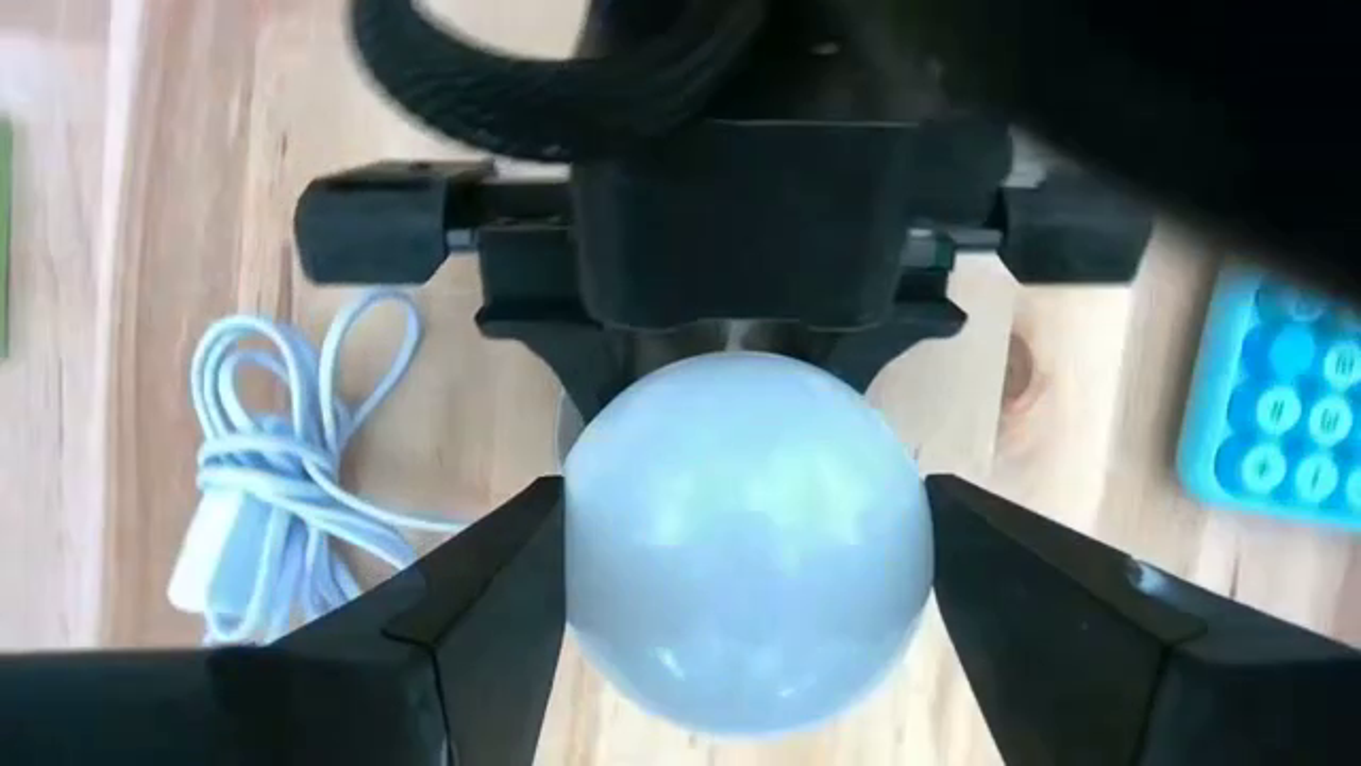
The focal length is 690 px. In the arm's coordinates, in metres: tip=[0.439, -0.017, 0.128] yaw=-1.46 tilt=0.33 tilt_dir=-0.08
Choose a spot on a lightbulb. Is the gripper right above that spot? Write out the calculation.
Lightbulb: pixel (749, 520)
Spot straight below the gripper: (752, 504)
Error right in the picture ≈ -0.003 m
Error up in the picture ≈ 0.000 m
Picture right, in the arm's axes = (cos(yaw), sin(yaw)) = (cos(-1.46), sin(-1.46)) = (0.111, -0.994)
Picture up, in the arm's axes = (-sin(yaw), cos(yaw)) = (0.994, 0.111)
Move = error right × picture right + error up × picture up = -0.003 × (0.111, -0.994) + 0.000 × (0.994, 0.111) = (0.000, 0.003) m
Target = tip + move = (0.439, -0.017) + (0.000, 0.003) = (0.439, -0.014) m
Length of the move = √(0.000² + 0.003²) = 0.003 m
Lined up (within 0.02 m)? 0.003 < 0.02, so yes
